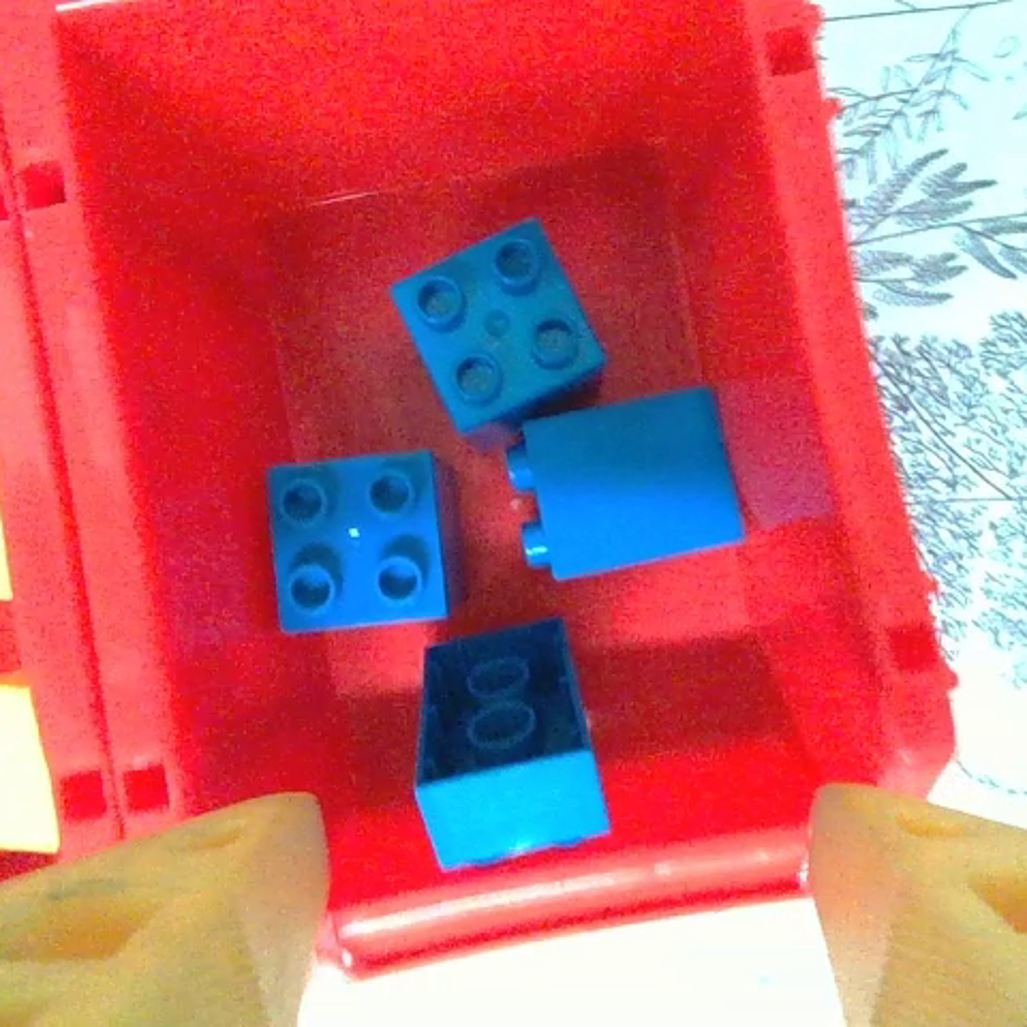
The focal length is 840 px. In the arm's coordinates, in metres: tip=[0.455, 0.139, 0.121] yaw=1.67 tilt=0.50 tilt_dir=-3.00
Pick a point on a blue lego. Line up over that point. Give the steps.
Blue lego: pixel (506, 782)
Where the gripper would land: (571, 731)
Gap right in the picture: about -0.011 m
Gap up in the picture: about -0.008 m
Picture right, in the arm's axes = (cos(yaw), sin(yaw)) = (cos(1.67), sin(1.67)) = (-0.099, 0.995)
Picture up, in the arm's axes = (-sin(yaw), cos(yaw)) = (-0.995, -0.099)
Move = gap right * picture right + gap up * picture up = -0.011 * (-0.099, 0.995) + (-0.008) * (-0.995, -0.099) = (0.009, -0.010) m
New position = tip + move = (0.455, 0.139) + (0.009, -0.010) = (0.464, 0.129) m
Distance to move = sqrt(0.009^2 + (-0.010)^2) = 0.013 m
Lined up already (within 0.02 m)? 0.013 < 0.02, so yes
